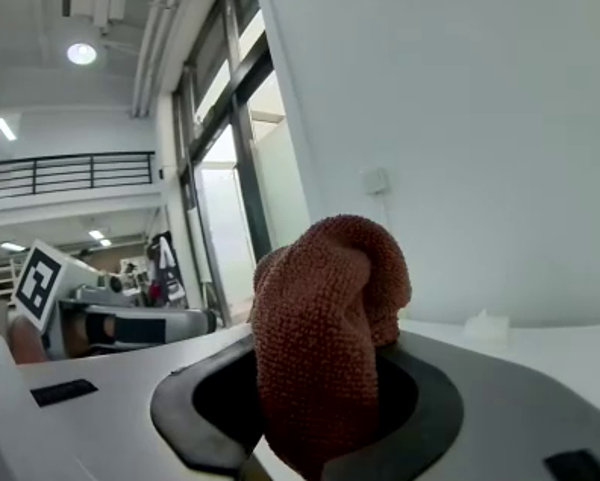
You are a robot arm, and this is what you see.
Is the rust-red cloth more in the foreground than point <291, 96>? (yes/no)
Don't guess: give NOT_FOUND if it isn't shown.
yes
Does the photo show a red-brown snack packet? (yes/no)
no
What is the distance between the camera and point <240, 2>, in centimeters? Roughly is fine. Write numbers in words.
one hundred eighty-eight centimetres
